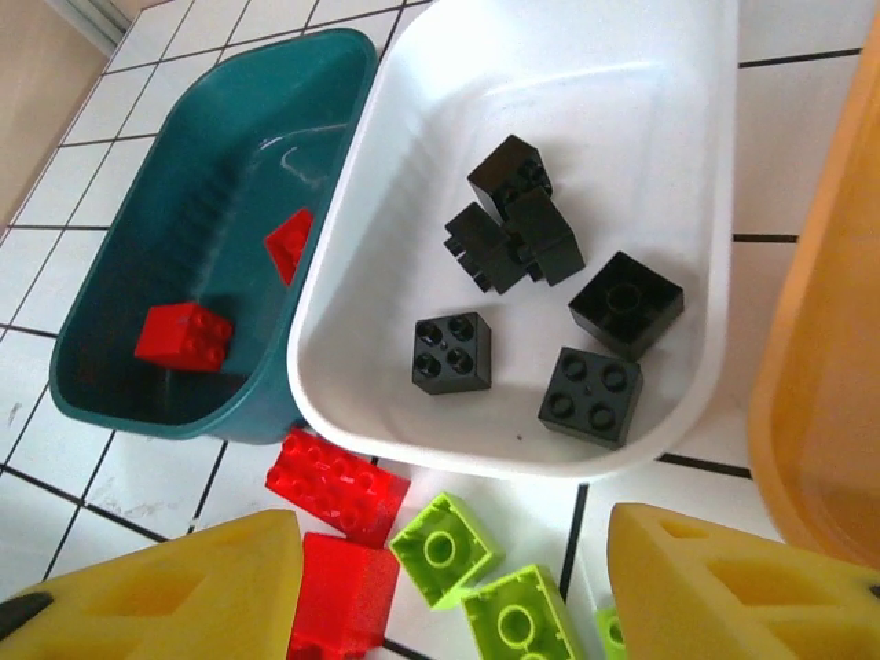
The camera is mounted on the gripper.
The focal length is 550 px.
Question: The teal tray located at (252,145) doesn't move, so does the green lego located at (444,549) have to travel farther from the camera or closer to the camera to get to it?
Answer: farther

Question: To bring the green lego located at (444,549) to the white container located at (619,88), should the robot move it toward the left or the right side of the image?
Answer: right

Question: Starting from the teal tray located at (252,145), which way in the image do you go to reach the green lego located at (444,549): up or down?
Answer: down

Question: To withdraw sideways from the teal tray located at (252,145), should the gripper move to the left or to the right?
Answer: right

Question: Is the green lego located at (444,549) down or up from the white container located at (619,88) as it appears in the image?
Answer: down

